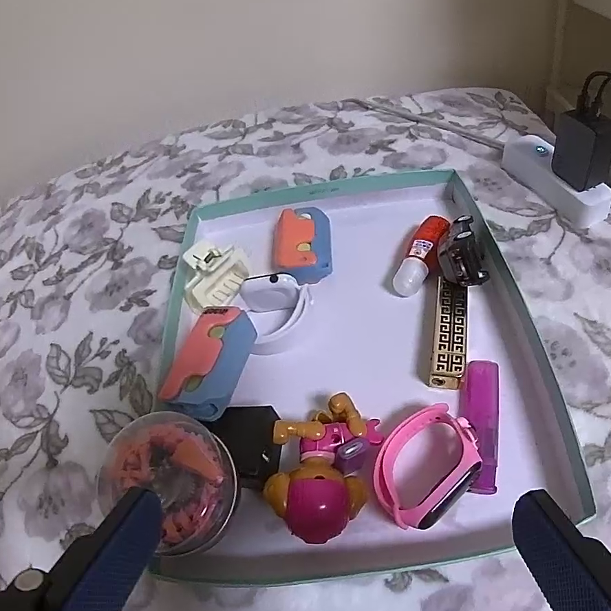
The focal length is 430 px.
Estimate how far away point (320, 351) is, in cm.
27.7
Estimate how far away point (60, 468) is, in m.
0.254
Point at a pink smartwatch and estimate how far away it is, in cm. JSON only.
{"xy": [454, 485], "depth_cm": 19.4}
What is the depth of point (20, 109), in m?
0.416
